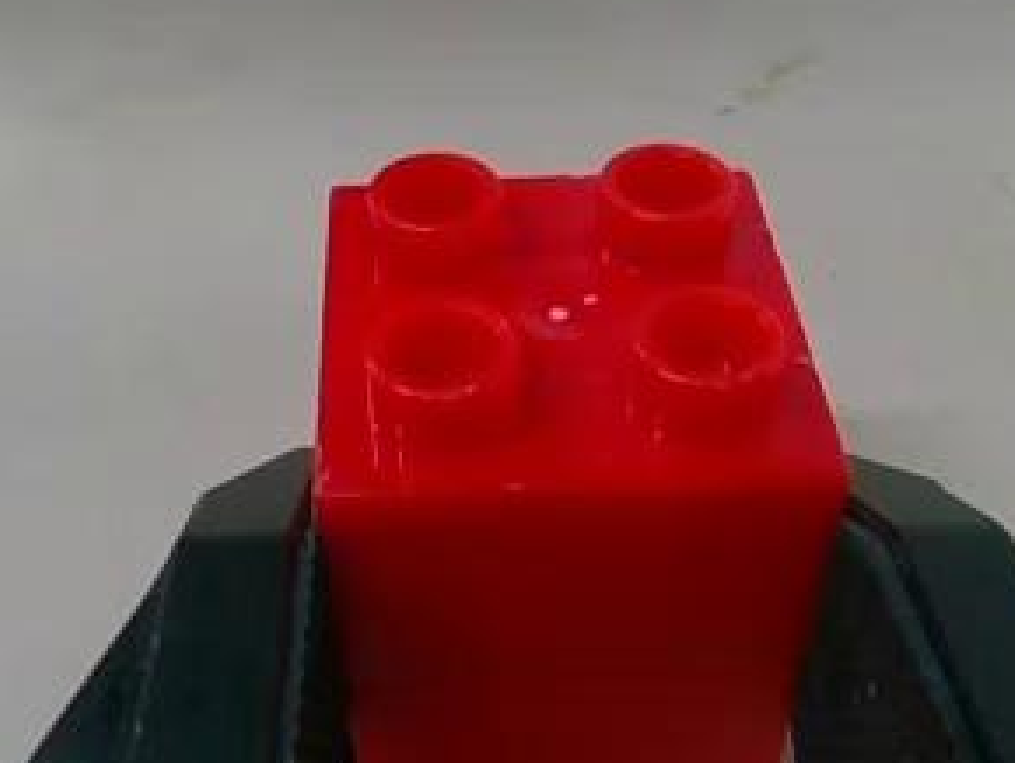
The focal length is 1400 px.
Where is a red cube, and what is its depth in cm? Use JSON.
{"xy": [579, 481], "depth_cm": 7.6}
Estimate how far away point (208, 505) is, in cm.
8.0
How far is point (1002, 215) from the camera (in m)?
0.14
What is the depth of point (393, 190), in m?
0.09
